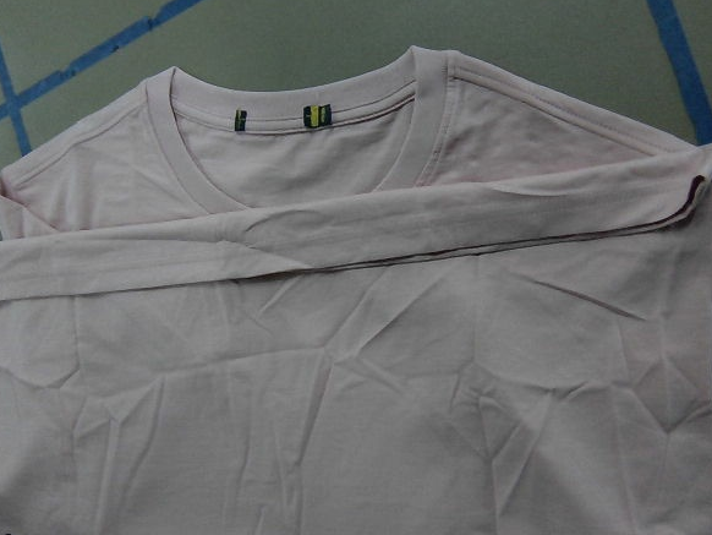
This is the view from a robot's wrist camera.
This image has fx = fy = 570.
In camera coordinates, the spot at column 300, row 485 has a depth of three hundred thirty-eight millimetres.
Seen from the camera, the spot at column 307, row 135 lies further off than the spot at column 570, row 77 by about forty-nine millimetres.
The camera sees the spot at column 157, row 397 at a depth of three hundred sixty-eight millimetres.
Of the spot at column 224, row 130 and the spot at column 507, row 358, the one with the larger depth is the spot at column 224, row 130.
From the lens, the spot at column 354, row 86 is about three hundred fifteen millimetres away.
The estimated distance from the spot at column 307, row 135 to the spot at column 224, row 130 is fifty-four millimetres.
